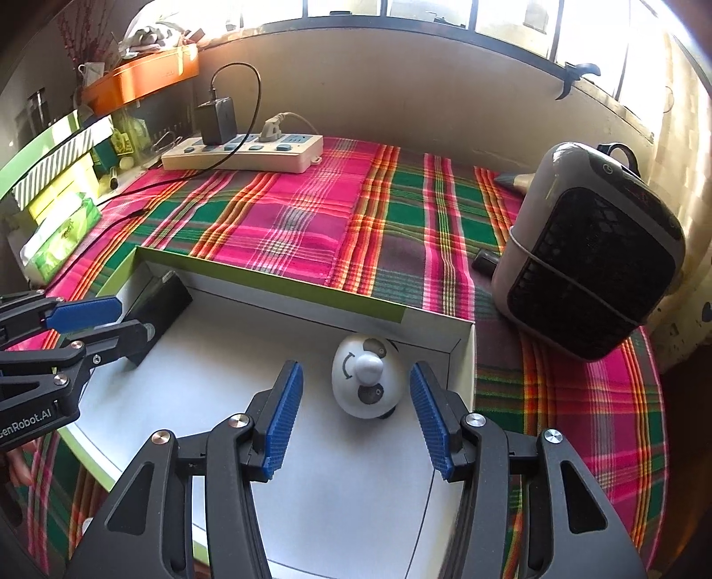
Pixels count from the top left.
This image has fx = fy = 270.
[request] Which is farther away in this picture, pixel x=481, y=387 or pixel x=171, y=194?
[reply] Pixel x=171, y=194.
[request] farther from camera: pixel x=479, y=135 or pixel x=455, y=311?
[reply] Pixel x=479, y=135.
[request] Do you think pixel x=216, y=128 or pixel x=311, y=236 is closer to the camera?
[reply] Pixel x=311, y=236.
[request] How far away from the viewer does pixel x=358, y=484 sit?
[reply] 0.111 m.
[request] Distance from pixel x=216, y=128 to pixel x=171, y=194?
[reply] 0.107 m.
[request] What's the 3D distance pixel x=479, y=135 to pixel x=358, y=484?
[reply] 0.472 m.
